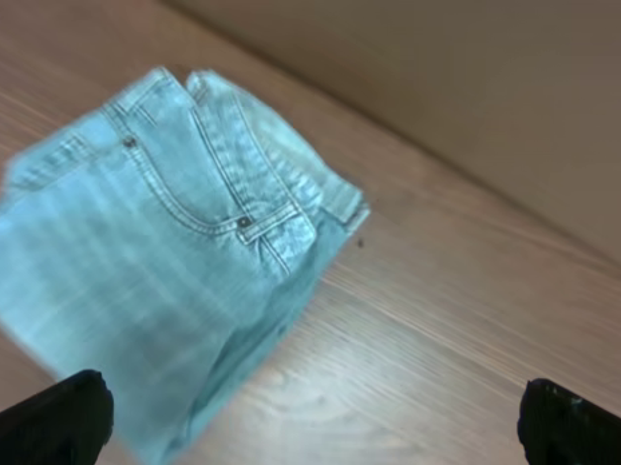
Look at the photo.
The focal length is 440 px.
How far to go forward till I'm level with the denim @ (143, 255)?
217mm
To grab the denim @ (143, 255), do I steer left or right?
left
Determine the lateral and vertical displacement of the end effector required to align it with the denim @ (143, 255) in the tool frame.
129mm to the left, 81mm down
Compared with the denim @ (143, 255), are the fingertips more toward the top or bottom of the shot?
bottom
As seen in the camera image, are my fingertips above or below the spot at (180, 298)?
below
